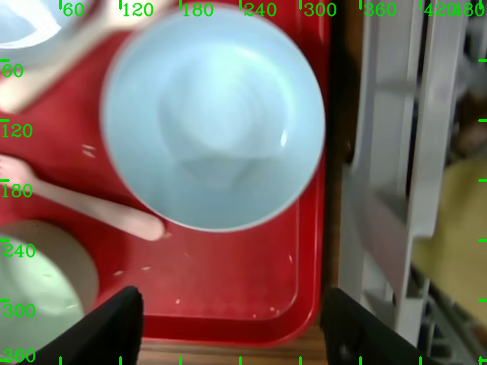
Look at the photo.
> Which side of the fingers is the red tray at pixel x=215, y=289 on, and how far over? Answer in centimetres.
left 1.3 cm
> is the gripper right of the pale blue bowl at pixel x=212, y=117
yes
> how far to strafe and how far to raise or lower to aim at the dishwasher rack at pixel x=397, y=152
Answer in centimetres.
right 7.7 cm, then up 2.0 cm
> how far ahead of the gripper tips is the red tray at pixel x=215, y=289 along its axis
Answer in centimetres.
roughly 13.2 cm
